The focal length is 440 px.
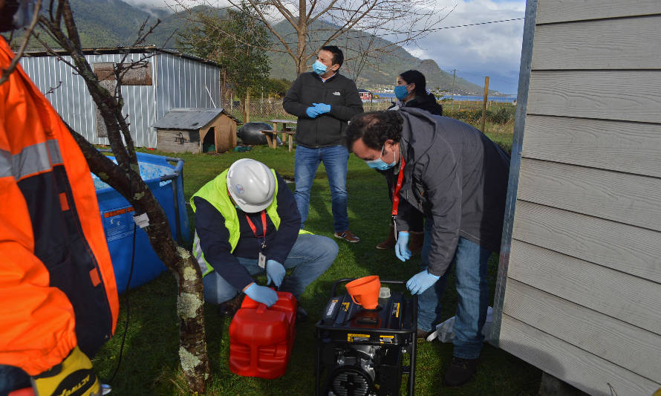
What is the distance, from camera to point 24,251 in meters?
1.05

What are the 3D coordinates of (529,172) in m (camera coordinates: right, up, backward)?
(1.00, 0.13, -2.21)

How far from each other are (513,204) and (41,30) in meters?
2.24

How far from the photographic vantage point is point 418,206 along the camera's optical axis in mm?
2518

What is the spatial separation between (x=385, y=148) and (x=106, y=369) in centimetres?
217

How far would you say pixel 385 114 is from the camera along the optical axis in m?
2.34

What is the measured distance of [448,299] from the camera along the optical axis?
12.4 ft

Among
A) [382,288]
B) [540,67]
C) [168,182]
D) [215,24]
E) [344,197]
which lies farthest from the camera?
[215,24]

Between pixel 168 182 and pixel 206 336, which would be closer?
pixel 206 336

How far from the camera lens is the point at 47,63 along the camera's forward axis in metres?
14.1

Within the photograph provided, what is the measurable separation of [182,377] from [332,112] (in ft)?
10.4

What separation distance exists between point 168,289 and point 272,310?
4.83 feet

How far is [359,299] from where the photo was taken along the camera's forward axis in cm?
237

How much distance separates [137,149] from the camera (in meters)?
13.1

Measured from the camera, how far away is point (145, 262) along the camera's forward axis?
3711 millimetres

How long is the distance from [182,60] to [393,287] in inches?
504

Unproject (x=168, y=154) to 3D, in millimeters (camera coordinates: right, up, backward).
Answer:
(-4613, 1224, -12508)

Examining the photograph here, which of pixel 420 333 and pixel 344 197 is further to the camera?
pixel 344 197

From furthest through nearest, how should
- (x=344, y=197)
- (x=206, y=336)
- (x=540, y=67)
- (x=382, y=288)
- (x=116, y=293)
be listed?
1. (x=344, y=197)
2. (x=206, y=336)
3. (x=382, y=288)
4. (x=540, y=67)
5. (x=116, y=293)

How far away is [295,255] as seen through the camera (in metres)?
3.27

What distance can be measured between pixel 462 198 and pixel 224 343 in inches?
73.2

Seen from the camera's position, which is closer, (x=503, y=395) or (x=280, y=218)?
(x=503, y=395)

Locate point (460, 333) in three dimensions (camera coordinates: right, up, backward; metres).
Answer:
(0.78, -0.82, -2.66)
